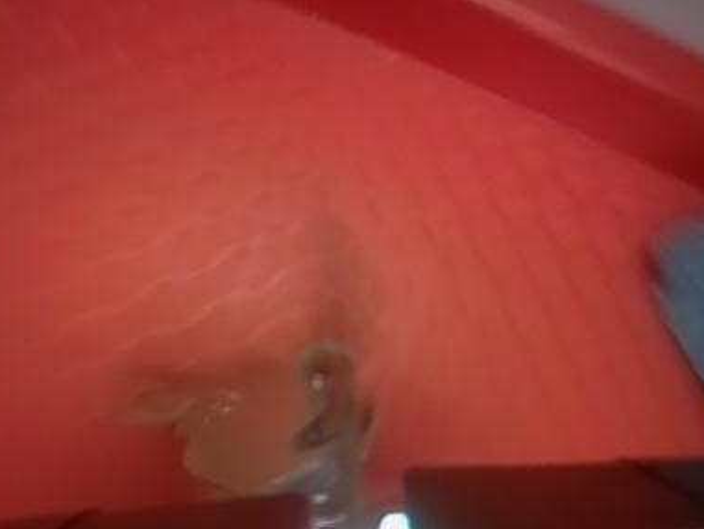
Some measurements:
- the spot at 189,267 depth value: 0.120 m.
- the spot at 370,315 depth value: 0.125 m.
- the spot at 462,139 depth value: 0.135 m.
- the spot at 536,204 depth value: 0.136 m.
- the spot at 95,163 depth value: 0.120 m.
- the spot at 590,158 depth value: 0.140 m.
